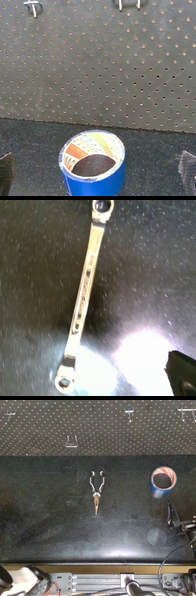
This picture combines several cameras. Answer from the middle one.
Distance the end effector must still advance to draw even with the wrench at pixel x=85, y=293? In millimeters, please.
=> about 95 millimetres
